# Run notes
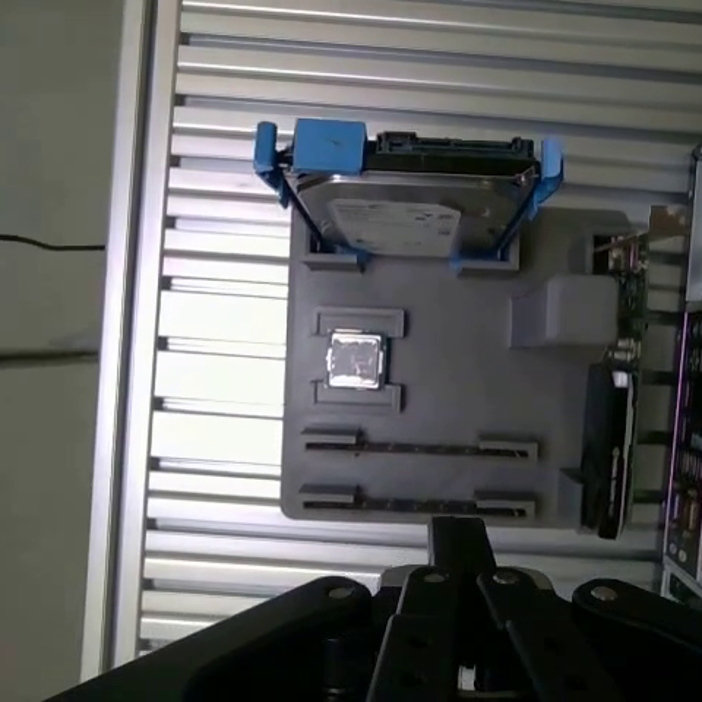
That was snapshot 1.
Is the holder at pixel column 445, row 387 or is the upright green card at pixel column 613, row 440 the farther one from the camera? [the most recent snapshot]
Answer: holder
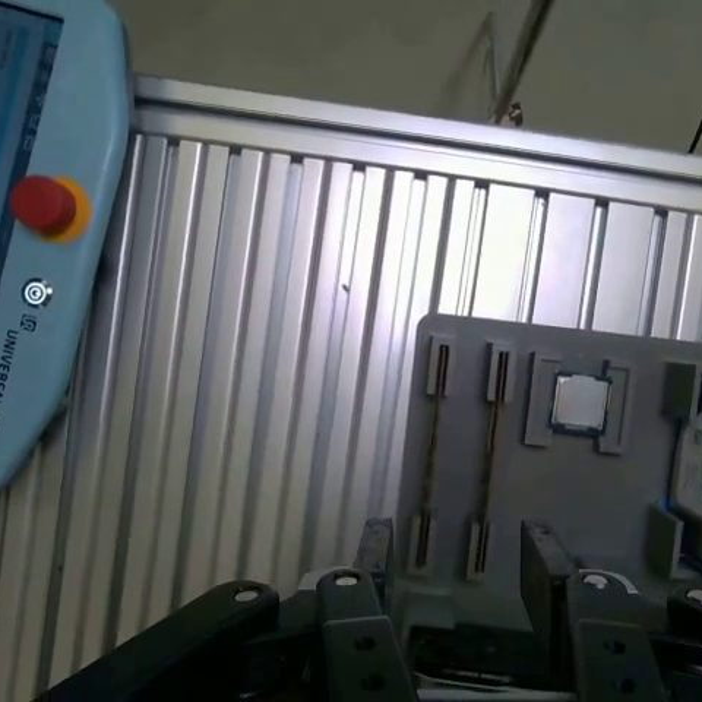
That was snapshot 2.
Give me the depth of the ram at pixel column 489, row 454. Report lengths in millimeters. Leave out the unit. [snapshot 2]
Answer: 362
